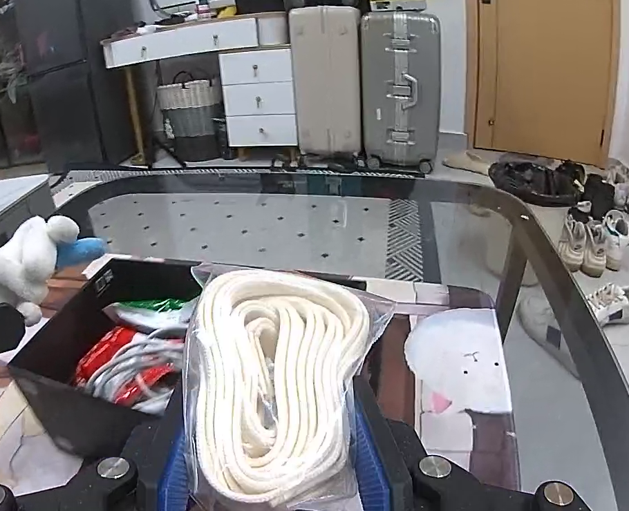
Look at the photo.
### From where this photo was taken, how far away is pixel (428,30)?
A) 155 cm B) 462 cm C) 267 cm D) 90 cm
A

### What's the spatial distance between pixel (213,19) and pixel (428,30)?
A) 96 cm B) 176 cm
A

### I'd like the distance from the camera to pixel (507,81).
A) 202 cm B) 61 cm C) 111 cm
A

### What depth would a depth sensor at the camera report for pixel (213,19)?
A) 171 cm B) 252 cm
A

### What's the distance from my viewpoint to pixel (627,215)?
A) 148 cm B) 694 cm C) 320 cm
A

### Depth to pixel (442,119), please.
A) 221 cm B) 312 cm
A

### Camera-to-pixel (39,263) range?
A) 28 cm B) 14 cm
B

